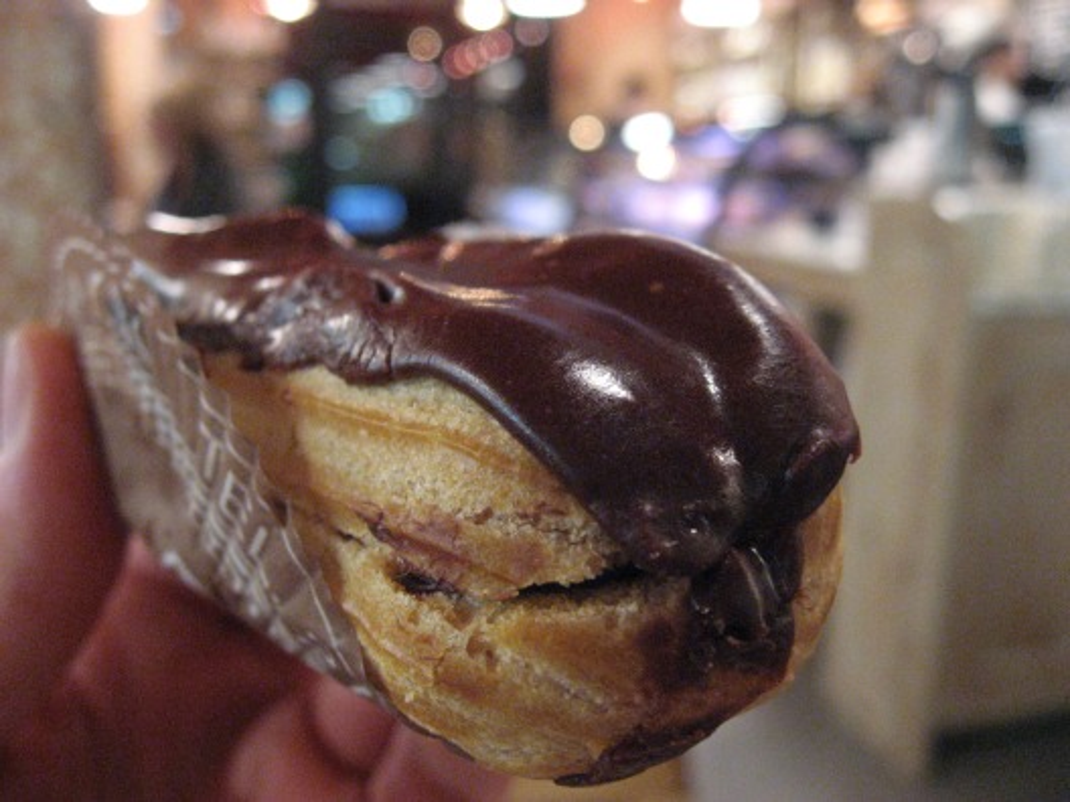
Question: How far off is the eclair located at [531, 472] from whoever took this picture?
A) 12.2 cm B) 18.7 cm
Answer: A)

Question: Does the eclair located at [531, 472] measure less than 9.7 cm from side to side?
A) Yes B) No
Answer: A)

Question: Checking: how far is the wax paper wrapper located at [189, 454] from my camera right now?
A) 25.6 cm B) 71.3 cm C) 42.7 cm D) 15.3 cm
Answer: D)

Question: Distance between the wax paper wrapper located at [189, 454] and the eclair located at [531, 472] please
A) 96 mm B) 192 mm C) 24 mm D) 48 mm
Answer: D)

